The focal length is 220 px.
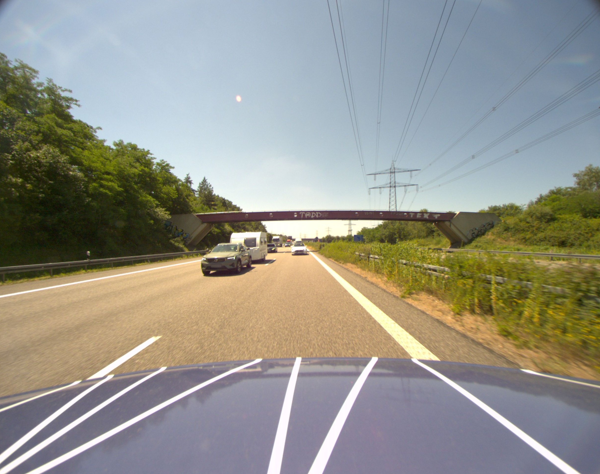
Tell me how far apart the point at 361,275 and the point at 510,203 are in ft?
272

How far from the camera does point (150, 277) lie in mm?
12102

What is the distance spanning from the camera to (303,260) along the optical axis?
19298 mm

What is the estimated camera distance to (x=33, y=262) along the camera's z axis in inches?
576

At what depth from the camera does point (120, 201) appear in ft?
81.7

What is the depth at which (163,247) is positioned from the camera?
99.4ft

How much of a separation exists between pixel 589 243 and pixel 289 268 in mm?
32124

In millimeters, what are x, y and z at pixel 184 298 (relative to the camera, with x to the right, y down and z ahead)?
(-3635, 1942, 7005)

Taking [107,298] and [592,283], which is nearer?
[592,283]

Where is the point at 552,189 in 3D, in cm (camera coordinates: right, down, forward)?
(5927, -1096, 5332)

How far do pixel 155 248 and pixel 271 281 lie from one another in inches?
1018

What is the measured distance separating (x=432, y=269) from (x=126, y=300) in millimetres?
9718

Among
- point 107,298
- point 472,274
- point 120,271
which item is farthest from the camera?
point 120,271

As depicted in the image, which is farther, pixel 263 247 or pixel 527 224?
pixel 527 224

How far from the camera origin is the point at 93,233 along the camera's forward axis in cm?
2198

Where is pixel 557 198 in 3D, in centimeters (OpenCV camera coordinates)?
(5190, -765, 4580)

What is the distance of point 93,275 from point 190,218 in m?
24.2

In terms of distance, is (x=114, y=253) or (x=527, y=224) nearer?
(x=114, y=253)

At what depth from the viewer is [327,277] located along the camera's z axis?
1027 centimetres

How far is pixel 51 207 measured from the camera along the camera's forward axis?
16.7 metres

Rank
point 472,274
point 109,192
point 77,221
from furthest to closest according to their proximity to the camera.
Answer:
point 109,192, point 77,221, point 472,274

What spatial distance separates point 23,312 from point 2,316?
0.38m

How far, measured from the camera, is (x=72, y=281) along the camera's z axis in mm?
11170
